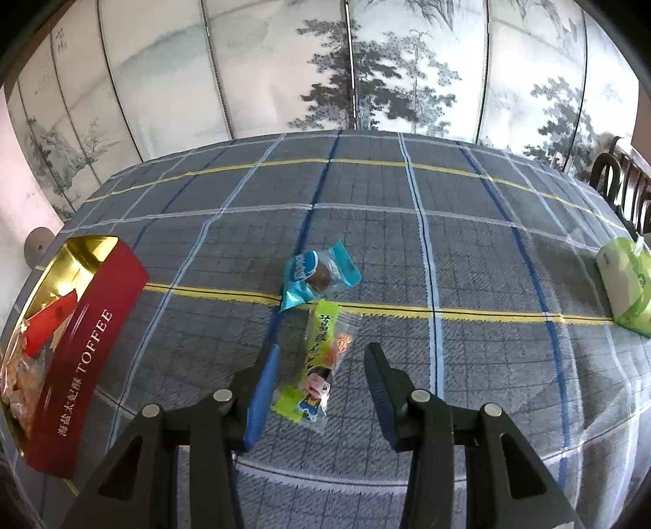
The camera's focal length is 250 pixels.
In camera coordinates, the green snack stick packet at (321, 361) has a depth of 12 cm.
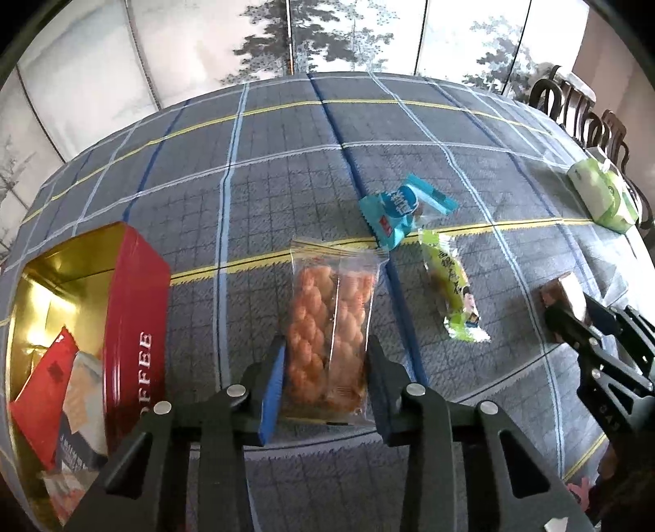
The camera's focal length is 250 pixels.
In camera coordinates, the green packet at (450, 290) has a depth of 13 cm.
